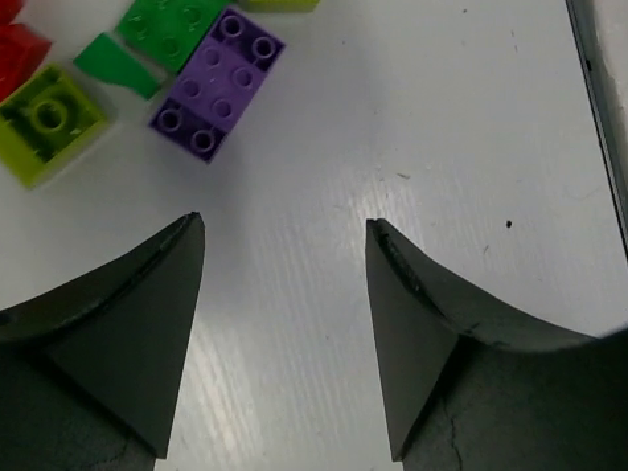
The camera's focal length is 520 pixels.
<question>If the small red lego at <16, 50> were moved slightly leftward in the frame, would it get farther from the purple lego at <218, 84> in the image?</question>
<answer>Yes.</answer>
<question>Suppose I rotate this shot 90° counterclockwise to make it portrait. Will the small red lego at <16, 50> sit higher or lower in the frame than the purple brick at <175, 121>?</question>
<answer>Lower.</answer>
